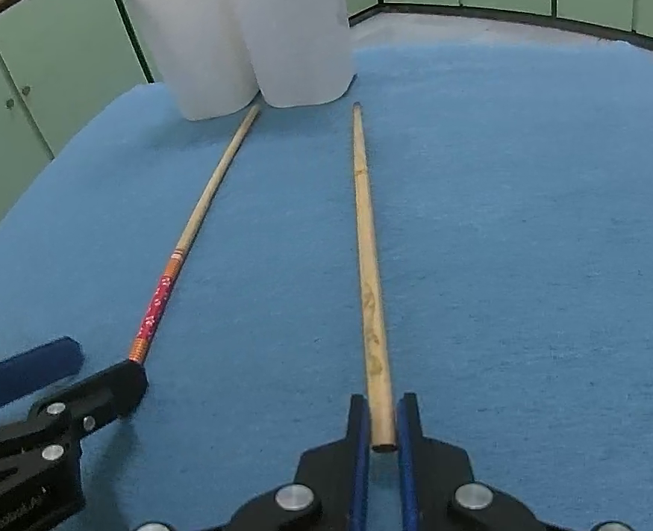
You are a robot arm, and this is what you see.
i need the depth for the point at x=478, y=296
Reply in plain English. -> Close to 16.5 centimeters.
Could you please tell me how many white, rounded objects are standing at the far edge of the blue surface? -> There are two white, rounded objects.
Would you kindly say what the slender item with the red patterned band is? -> A wooden chopstick
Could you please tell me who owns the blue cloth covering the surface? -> I'm sorry, but I can't tell from the photo who owns the blue cloth.
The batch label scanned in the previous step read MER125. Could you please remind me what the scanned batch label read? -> MER125
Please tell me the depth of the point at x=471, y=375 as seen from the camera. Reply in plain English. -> It's roughly 14.3 centimeters from the lens.
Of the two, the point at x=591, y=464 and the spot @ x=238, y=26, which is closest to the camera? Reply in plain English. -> The closer one is the point at x=591, y=464.
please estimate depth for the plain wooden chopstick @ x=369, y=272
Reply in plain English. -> The depth is 17.0 centimeters.
